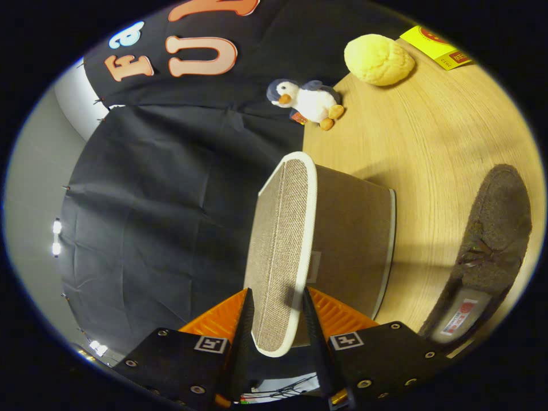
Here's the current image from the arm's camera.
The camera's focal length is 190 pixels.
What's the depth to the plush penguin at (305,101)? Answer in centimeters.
Roughly 44.5 cm
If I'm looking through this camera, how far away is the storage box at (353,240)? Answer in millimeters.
Roughly 221 mm
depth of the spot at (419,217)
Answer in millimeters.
Roughly 225 mm
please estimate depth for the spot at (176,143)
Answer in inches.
Roughly 35.0 in
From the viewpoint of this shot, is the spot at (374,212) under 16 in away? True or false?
True
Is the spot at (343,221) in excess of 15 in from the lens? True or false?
False
